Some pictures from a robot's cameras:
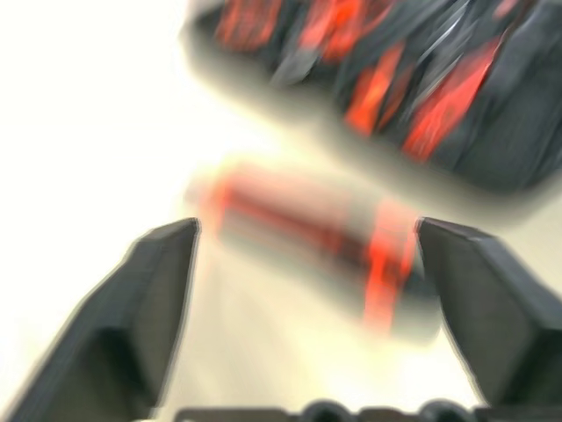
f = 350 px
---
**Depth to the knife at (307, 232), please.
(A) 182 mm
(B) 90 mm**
A

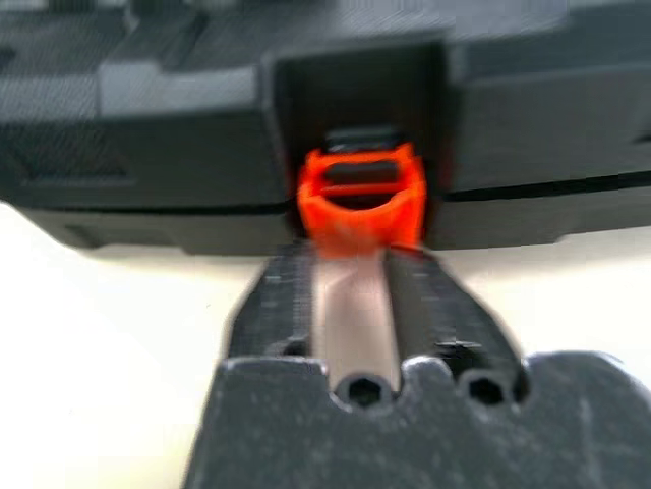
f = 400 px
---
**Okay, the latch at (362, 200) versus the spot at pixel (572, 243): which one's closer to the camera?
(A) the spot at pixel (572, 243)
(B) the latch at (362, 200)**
B

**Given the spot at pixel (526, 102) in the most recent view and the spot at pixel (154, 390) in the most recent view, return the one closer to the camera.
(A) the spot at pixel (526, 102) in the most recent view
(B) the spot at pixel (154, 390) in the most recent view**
A

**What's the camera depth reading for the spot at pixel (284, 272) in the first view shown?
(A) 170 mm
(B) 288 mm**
A

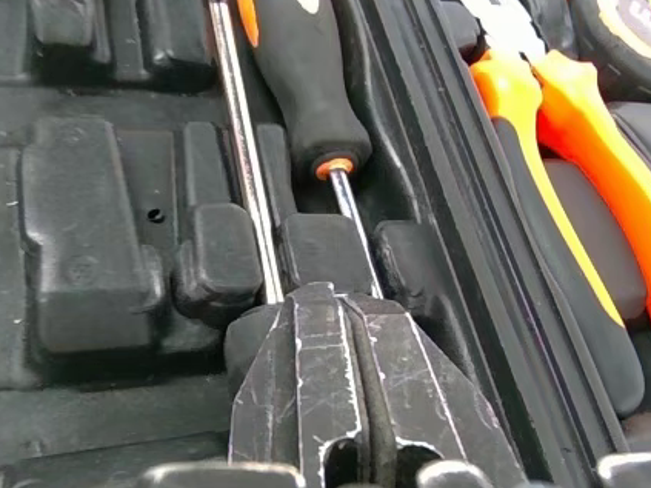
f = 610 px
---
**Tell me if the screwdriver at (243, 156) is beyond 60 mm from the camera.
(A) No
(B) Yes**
B

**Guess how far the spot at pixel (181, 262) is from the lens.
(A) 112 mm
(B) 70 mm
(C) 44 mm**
A

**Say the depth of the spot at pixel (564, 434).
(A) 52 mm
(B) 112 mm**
B

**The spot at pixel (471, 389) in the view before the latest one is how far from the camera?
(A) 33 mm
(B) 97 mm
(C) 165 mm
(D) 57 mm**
D

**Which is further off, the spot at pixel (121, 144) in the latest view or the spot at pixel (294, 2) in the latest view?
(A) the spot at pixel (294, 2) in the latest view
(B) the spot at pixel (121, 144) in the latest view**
A

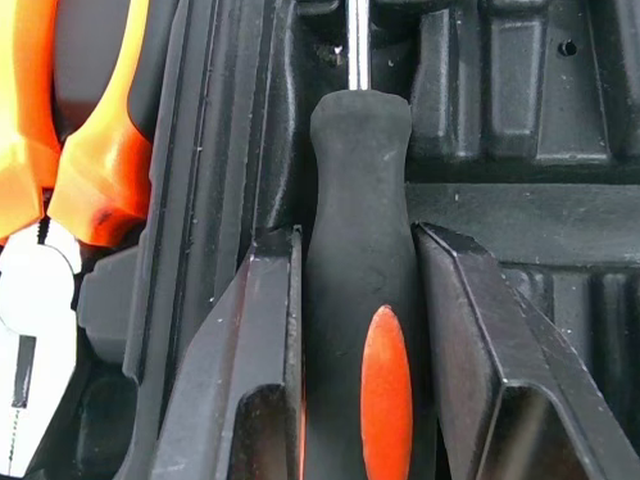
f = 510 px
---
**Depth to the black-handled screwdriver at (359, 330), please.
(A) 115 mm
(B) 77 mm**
B

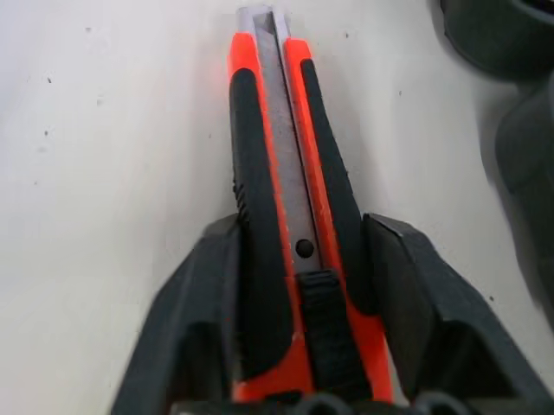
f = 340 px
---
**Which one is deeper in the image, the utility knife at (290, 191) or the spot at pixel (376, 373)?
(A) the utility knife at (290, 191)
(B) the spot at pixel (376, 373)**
A

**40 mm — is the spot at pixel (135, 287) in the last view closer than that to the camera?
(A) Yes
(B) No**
B

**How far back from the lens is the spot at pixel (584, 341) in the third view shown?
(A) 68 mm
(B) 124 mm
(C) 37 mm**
B

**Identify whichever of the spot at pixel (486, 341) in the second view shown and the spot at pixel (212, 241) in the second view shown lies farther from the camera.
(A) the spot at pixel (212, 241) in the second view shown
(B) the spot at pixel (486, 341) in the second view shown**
A

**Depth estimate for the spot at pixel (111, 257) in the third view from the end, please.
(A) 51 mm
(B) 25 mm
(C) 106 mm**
C

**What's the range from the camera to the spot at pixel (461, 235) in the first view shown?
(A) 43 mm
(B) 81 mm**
B

